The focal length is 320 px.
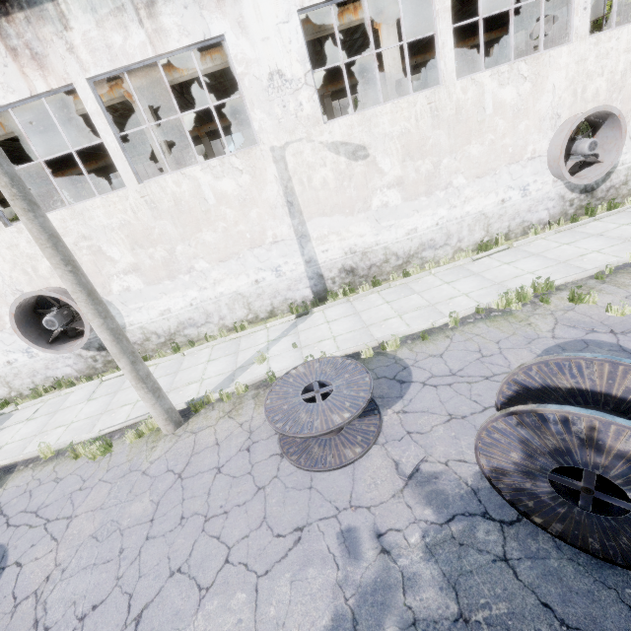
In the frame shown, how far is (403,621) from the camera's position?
3455 millimetres

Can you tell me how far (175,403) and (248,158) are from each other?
7314mm

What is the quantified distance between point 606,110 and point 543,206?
2961mm

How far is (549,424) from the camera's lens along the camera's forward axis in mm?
2994

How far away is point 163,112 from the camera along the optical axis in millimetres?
21047

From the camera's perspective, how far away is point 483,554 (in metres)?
3.77

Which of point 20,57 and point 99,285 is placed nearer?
point 20,57

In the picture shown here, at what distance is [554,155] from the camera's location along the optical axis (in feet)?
33.7

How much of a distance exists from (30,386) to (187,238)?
814 cm

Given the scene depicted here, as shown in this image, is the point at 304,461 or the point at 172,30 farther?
the point at 172,30

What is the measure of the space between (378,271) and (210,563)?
369 inches

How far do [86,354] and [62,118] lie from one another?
323 inches

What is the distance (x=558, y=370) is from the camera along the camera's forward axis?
3539 mm

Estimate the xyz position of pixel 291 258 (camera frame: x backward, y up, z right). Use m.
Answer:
(-10.78, 1.94, -0.83)

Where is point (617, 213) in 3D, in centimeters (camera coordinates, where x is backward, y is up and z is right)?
(-1098, 355, 1052)

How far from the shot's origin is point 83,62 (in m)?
8.00

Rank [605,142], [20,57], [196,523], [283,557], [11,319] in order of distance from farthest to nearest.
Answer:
[605,142], [11,319], [20,57], [196,523], [283,557]

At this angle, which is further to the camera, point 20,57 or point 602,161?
point 602,161

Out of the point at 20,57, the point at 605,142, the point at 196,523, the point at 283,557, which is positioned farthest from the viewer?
the point at 605,142

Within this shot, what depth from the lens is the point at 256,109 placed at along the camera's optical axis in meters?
8.91

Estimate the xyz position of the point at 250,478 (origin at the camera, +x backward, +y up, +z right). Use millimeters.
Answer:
(-5668, -2931, -1160)

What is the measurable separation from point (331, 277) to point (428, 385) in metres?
5.82

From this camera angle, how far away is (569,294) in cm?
735
